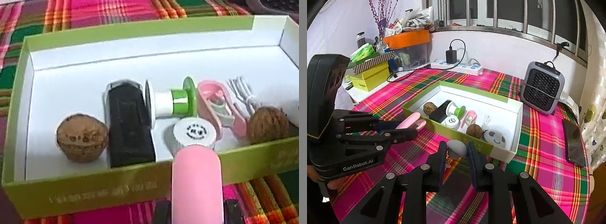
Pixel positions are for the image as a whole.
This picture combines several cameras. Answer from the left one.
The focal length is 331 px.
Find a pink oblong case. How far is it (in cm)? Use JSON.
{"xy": [196, 207], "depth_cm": 10.7}
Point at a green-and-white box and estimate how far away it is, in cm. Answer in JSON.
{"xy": [88, 188], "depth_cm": 16.1}
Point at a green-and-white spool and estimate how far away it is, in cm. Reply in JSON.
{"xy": [172, 100], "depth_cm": 21.5}
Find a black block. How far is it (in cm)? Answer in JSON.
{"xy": [130, 126], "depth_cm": 19.9}
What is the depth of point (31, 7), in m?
0.356
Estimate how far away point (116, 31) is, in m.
0.260
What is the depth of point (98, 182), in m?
0.160
